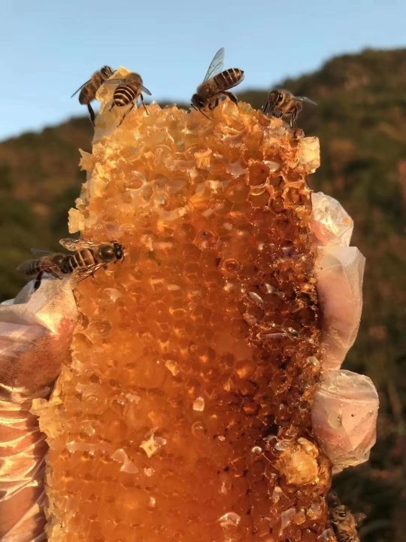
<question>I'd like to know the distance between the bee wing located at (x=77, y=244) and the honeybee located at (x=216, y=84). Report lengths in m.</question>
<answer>0.045 m</answer>
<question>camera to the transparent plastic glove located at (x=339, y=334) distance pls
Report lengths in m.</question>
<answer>0.155 m</answer>
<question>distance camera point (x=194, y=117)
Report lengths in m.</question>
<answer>0.152 m</answer>
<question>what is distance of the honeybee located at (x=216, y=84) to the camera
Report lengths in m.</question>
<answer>0.153 m</answer>
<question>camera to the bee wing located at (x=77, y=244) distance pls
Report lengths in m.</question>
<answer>0.146 m</answer>
